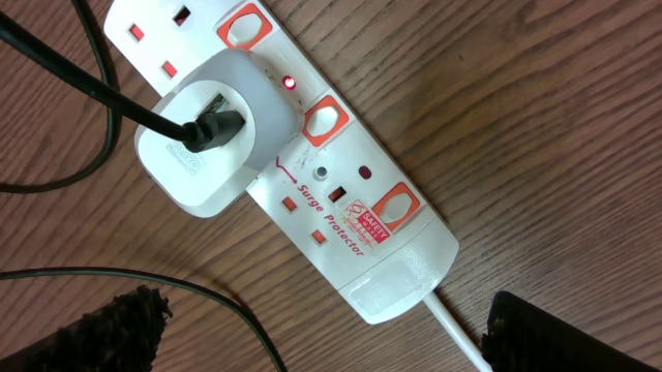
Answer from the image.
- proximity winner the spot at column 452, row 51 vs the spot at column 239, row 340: the spot at column 452, row 51
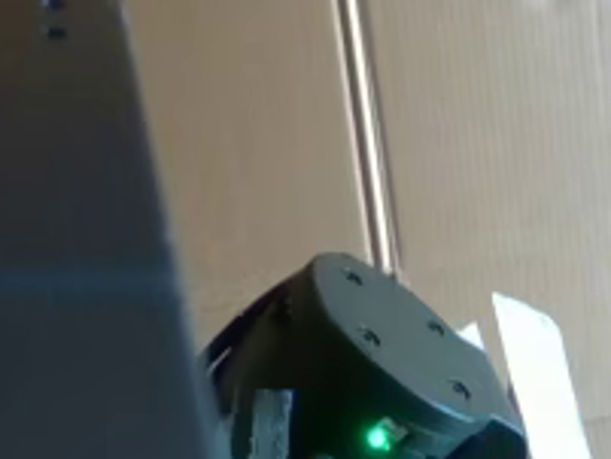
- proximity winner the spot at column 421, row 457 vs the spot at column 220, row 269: the spot at column 421, row 457
